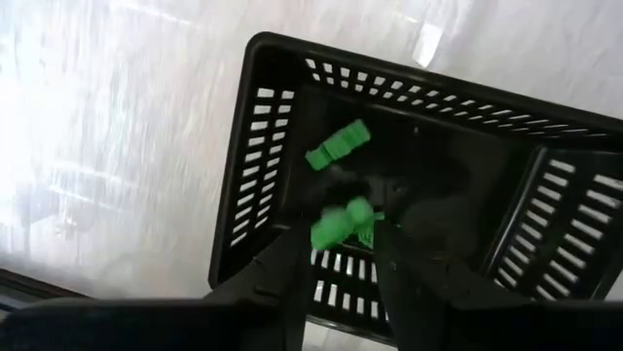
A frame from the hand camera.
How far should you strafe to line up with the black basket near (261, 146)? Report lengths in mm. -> left 34 millimetres
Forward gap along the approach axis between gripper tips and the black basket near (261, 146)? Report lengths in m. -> 0.044 metres
